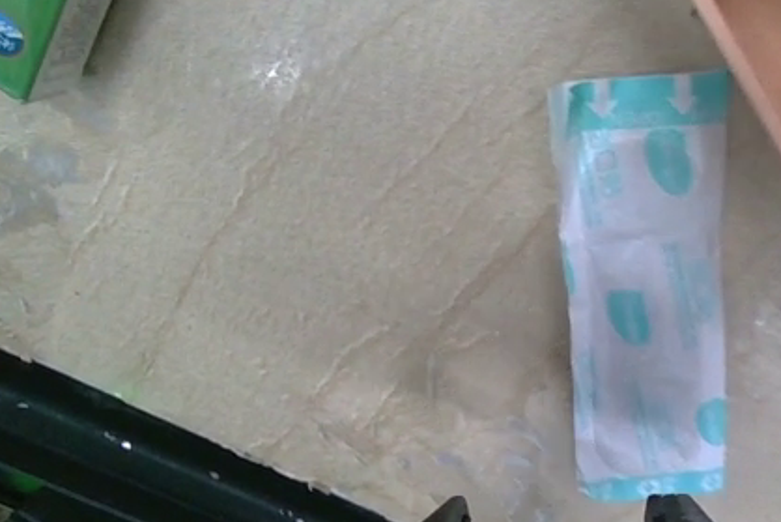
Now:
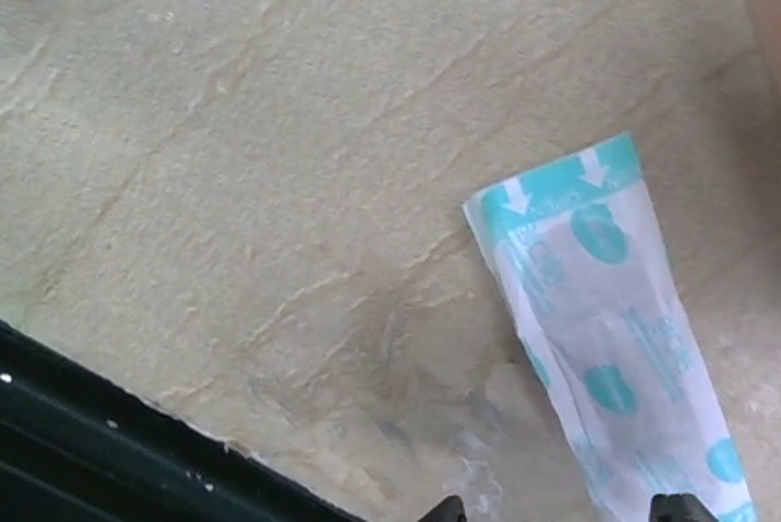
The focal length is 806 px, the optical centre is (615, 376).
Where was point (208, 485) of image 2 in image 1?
[299, 520]
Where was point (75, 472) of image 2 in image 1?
[191, 518]
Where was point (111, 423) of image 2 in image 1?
[214, 475]
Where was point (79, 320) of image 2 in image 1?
[176, 391]
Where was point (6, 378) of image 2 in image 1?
[127, 446]
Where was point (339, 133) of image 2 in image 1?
[360, 206]
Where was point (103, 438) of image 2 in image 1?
[210, 488]
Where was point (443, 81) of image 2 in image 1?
[441, 147]
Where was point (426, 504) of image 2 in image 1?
[489, 521]
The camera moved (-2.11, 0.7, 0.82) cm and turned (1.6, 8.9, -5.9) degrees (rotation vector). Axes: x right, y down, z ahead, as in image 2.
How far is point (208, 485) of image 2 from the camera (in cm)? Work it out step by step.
Match in image 1: (299, 520)
Lens distortion: small
Without the rotation = (299, 520) rotated by (-1.6, -8.9, 5.9) degrees = (126, 513)
Parallax in x = 126 - 208 = -82 px
Pixels from centre = 126 - 615 = -489 px
Depth = (focal length · move right - pixels from centre · move ahead) / parallax = (806 · (-2.11) - (-489) · 0.82) / (-82) = (-1700.66 - (-400.98)) / (-82) = -1299.68 / (-82) = 15.8 cm
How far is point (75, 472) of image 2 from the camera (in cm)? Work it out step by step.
Match in image 1: (191, 518)
Lens distortion: small
Without the rotation = (191, 518) rotated by (-1.6, -8.9, 5.9) degrees = (-3, 501)
Parallax in x = -3 - 75 = -78 px
Pixels from centre = -3 - 615 = -618 px
Depth = (focal length · move right - pixels from centre · move ahead) / parallax = (806 · (-2.11) - (-618) · 0.82) / (-78) = (-1700.66 - (-506.76)) / (-78) = -1193.9 / (-78) = 15.3 cm
